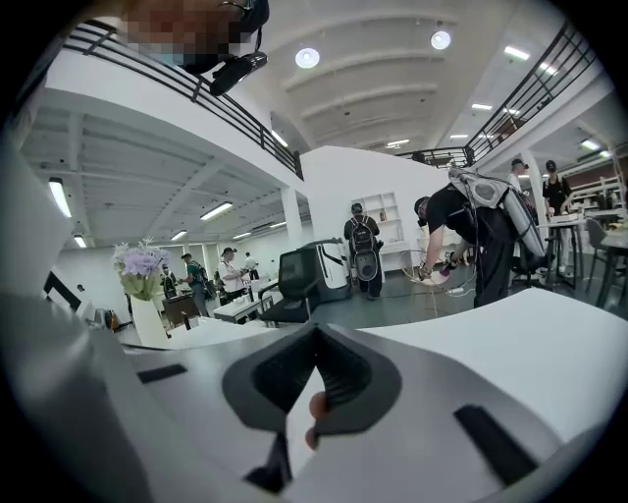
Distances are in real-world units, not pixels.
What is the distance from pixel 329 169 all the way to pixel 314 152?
74.4 cm

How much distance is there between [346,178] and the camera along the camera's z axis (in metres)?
3.528

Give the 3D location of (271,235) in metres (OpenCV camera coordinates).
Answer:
(-2.206, -0.734, 7.048)

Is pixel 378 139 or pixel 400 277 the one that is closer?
pixel 400 277

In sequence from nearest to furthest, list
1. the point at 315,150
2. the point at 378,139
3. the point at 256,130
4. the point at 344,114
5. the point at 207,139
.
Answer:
the point at 207,139
the point at 256,130
the point at 315,150
the point at 344,114
the point at 378,139

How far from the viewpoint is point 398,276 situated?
10.165 feet

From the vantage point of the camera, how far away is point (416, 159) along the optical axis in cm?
450.9

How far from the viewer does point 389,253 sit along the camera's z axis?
3390 millimetres

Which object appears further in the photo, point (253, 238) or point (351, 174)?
point (253, 238)

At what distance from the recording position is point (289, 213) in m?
3.156

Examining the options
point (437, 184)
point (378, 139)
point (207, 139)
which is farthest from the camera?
point (378, 139)

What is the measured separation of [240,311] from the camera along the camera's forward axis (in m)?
1.473

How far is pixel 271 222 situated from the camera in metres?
6.156

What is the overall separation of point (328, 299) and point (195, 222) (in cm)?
488.7

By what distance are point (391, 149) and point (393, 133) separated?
101.7 centimetres

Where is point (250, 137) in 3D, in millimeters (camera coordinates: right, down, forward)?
(-1197, -2065, 2182)

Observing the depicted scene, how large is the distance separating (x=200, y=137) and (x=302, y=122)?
5507 mm

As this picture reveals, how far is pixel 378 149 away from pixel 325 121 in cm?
356.1

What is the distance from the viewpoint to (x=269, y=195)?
3845 mm

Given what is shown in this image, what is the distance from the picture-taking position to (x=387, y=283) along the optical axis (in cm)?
286.1

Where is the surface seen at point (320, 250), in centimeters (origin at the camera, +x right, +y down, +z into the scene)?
(6.8, -0.4, 249.9)

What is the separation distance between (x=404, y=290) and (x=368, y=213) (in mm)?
1939

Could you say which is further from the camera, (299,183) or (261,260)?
(261,260)
